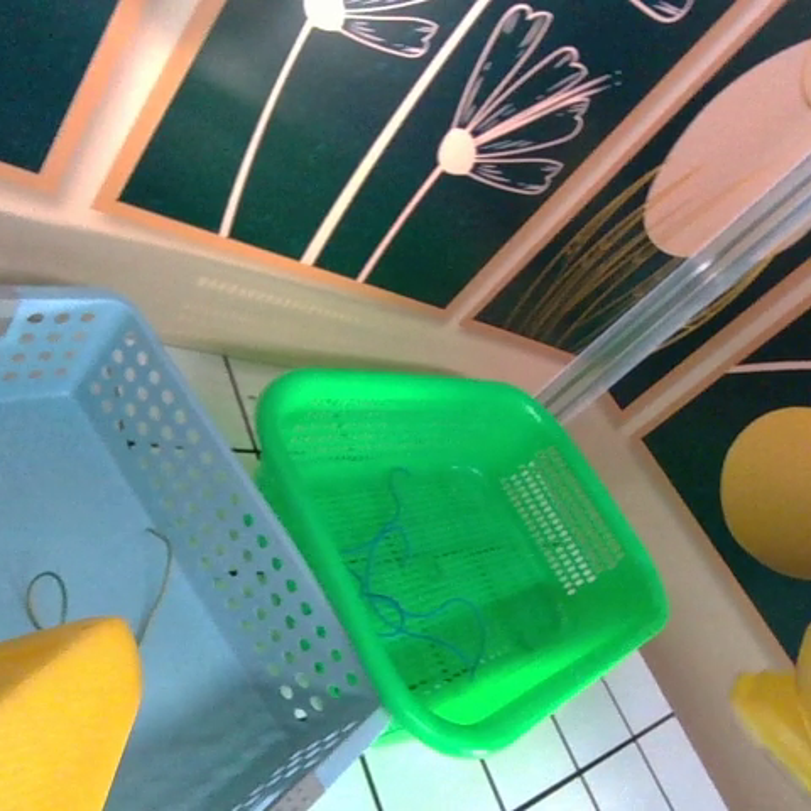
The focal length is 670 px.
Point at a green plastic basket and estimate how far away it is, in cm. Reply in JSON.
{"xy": [487, 578], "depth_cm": 60.0}
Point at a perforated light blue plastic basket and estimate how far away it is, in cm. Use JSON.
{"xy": [66, 440], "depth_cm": 40.6}
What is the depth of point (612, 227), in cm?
64.6
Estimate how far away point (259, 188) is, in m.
0.444
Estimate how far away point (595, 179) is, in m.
0.581
